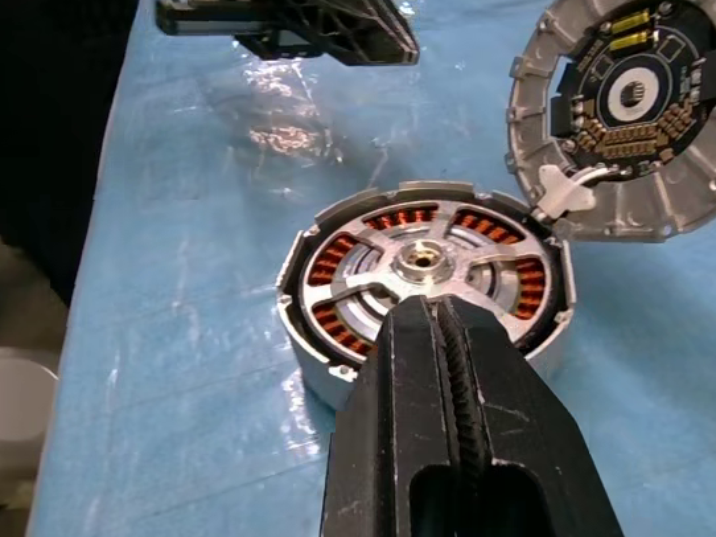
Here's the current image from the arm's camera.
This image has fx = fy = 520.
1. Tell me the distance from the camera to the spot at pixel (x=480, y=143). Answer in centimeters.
29.0 centimetres
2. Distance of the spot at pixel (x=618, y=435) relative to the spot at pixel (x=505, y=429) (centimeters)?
11.8 centimetres
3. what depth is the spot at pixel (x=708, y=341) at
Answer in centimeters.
17.8 centimetres
